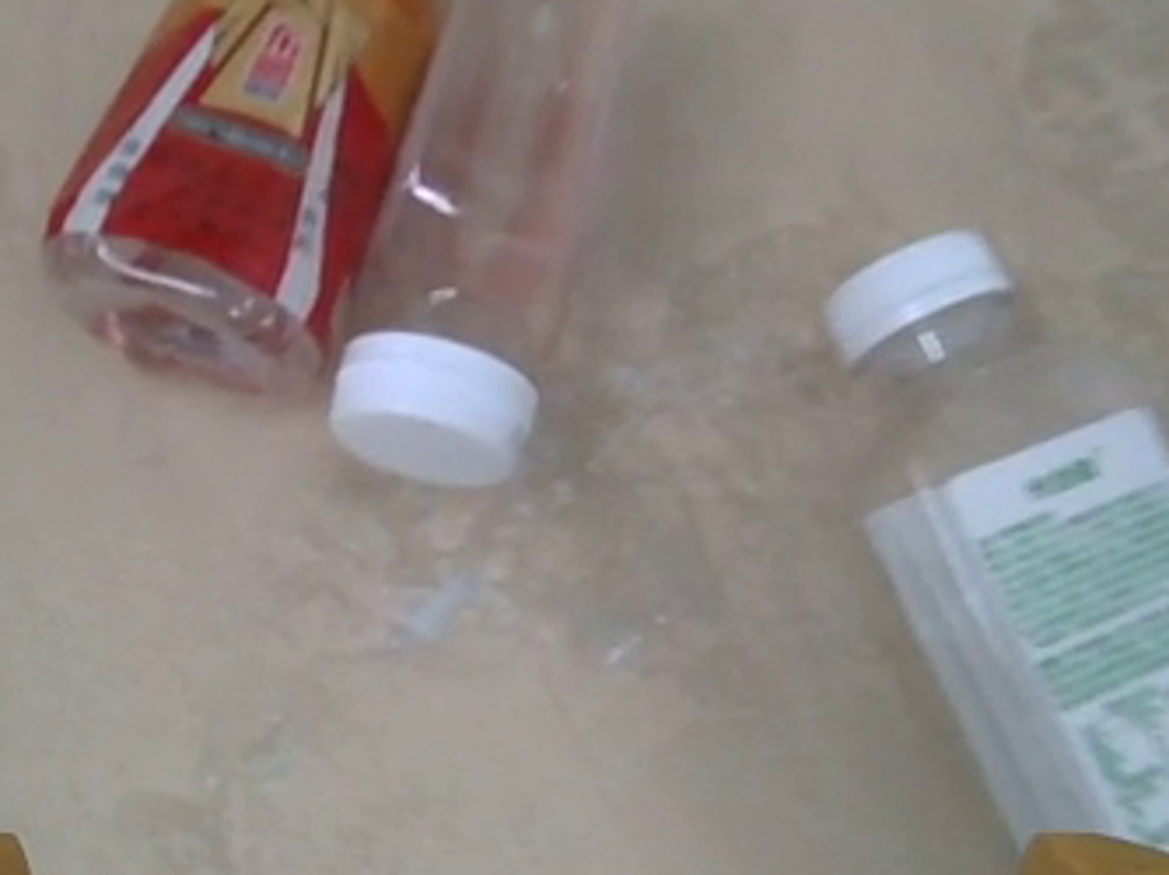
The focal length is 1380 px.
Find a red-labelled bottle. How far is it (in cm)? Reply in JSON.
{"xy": [236, 148], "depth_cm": 26.6}
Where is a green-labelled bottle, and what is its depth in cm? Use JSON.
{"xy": [1118, 624], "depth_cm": 28.0}
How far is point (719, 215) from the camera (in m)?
0.347
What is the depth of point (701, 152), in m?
0.353
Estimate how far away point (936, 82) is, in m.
0.373
